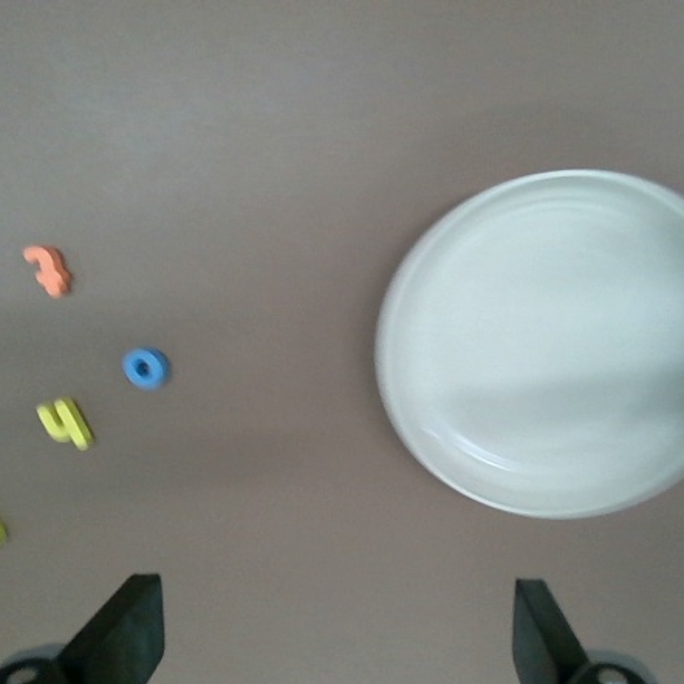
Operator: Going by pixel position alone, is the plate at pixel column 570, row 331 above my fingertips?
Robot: Yes.
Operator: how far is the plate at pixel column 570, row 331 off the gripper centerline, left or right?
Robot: Right 4.7 in.
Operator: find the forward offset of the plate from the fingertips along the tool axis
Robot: 7.3 in.
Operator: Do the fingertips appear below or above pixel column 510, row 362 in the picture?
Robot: Below.
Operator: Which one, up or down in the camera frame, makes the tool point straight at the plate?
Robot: Up.
